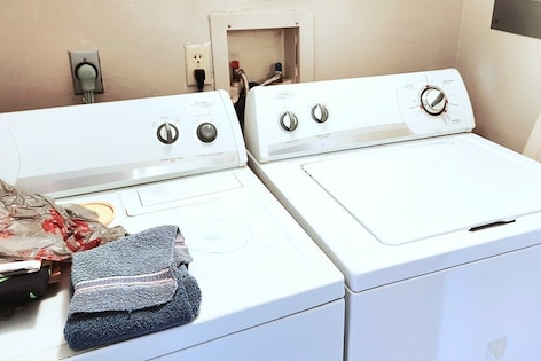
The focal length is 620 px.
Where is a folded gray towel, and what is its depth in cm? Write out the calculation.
Pixel: (131, 289)
Edge pixels: (64, 328), (190, 257)
Apparent size = √((190 - 64)² + (328 - 257)²) = 145 px
Actual size ≈ 24.2 cm
Depth = focal length · actual size / apparent size = 620 · 24.2 / 145 = 103.5 cm
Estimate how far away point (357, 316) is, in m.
1.145
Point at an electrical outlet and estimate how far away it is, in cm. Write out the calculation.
Pixel: (198, 62)
Edge pixels: (196, 44), (196, 85)
Apparent size = 85 - 44 = 41 px
Actual size ≈ 11.5 cm
Depth = focal length · actual size / apparent size = 620 · 11.5 / 41 = 173.9 cm
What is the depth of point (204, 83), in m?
1.741
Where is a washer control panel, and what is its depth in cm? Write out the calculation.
Pixel: (354, 112)
Edge pixels: (244, 128), (469, 99)
Apparent size = √((469 - 244)² + (128 - 99)²) = 227 px
Actual size ≈ 60.6 cm
Depth = focal length · actual size / apparent size = 620 · 60.6 / 227 = 165.5 cm
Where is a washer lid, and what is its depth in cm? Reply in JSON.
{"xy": [429, 191], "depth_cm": 139.4}
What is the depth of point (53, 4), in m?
1.535
